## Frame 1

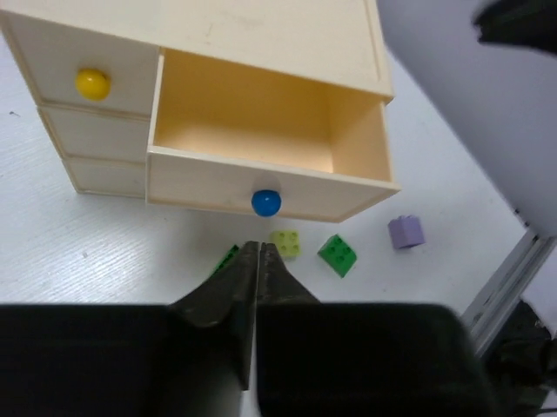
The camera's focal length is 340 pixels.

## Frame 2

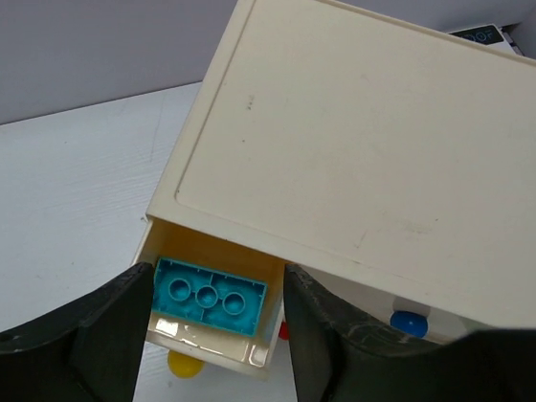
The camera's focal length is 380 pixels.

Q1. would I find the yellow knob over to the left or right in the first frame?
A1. Left.

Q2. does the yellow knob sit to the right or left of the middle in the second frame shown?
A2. Left.

